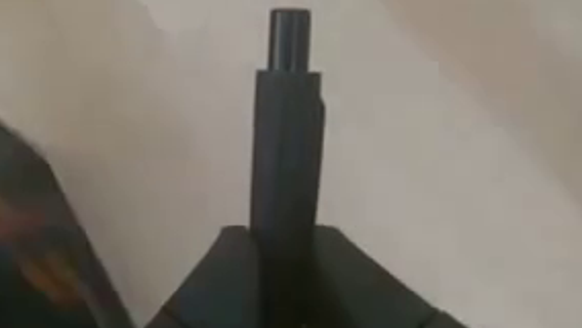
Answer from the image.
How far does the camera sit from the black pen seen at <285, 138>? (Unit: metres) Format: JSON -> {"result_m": 0.108}
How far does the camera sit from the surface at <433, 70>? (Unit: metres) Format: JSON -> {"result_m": 0.330}
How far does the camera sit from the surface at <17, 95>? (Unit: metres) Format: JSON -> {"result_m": 0.366}
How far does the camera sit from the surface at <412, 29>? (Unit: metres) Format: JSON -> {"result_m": 0.341}
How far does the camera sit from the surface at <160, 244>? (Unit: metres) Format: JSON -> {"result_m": 0.314}
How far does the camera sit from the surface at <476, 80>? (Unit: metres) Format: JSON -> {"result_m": 0.324}
